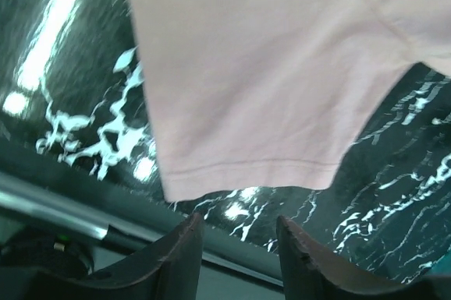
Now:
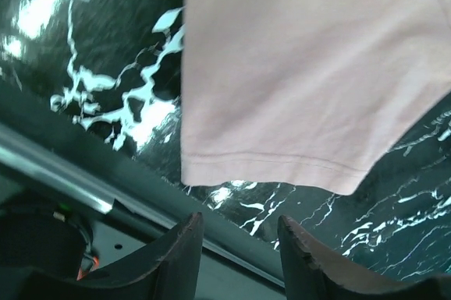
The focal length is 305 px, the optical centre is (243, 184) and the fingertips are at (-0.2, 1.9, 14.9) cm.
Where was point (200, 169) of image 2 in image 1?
[180, 185]
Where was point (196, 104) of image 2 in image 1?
[164, 127]
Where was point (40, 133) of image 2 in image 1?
[33, 174]
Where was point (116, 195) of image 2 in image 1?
[110, 220]
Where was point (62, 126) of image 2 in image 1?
[50, 166]
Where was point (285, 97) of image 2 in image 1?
[244, 109]
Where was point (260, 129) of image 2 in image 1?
[228, 141]
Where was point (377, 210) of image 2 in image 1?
[360, 200]
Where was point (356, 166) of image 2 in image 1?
[326, 161]
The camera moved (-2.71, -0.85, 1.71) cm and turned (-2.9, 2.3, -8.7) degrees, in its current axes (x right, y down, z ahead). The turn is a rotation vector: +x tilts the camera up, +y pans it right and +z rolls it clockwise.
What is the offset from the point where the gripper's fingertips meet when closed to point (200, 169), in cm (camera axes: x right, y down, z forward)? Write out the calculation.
In image 1: (180, 185)
Lens distortion: small
Without the rotation = (180, 185) rotated by (2.9, -2.3, 8.7) degrees = (169, 159)
Parallax in x = 169 - 200 = -31 px
Pixels from centre = 169 - 243 = -74 px
Depth = (focal length * move right - pixels from centre * move ahead) / parallax = (305 * (-2.71) - (-74) * 1.71) / (-31) = (-826.55 - (-126.54)) / (-31) = -700.01 / (-31) = 22.6 cm
Right of the camera = (x - centre x) * depth / focal length = (200 - 243) * 22.6 / 305 = -3.2 cm
Down from the camera = (y - centre y) * depth / focal length = (169 - 184) * 22.6 / 305 = -1.1 cm
Offset = (right, down, depth) - fingertips = (-3.2, -1.1, 22.6) - (-0.2, 1.9, 14.9) = (-3.0, -3.0, 7.7) cm
Between the fingers? no
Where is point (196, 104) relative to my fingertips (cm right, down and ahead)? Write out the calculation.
In image 1: (164, 127)
Lens distortion: small
Without the rotation = (164, 127) rotated by (2.9, -2.3, 8.7) degrees = (161, 98)
Parallax in x = 161 - 196 = -35 px
Pixels from centre = 161 - 243 = -82 px
Depth = (focal length * move right - pixels from centre * move ahead) / parallax = (305 * (-2.71) - (-82) * 1.71) / (-35) = (-826.55 - (-140.22)) / (-35) = -686.33 / (-35) = 19.6 cm
Right of the camera = (x - centre x) * depth / focal length = (196 - 243) * 19.6 / 305 = -3.0 cm
Down from the camera = (y - centre y) * depth / focal length = (104 - 184) * 19.6 / 305 = -5.1 cm
Offset = (right, down, depth) - fingertips = (-3.0, -5.1, 19.6) - (-0.2, 1.9, 14.9) = (-2.8, -7.0, 4.7) cm
Between the fingers? no
